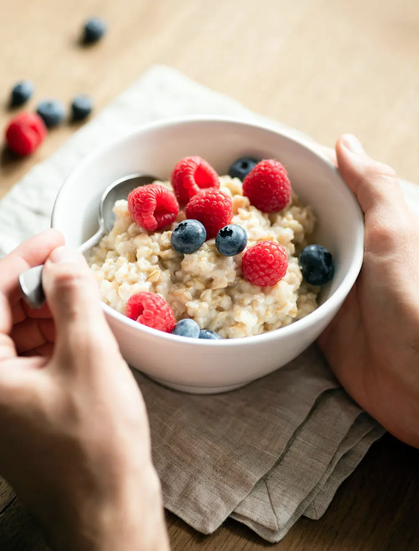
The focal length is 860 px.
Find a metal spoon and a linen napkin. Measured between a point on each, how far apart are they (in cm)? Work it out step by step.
Metal spoon: at (104, 228), depth ≈ 42.3 cm
Linen napkin: at (218, 433), depth ≈ 40.2 cm
Offset in the image plane ≈ 11.2 cm
Depth offset = 42.3 − 40.2 = 2.1 cm
Total distance = √(offset in the image plane² + depth offset²) = √(11.2² + 2.1²) = 11.4 cm
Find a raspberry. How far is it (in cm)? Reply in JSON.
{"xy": [267, 186], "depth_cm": 41.1}
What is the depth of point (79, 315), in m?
0.331
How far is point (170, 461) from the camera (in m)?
0.390
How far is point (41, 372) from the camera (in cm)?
33.1
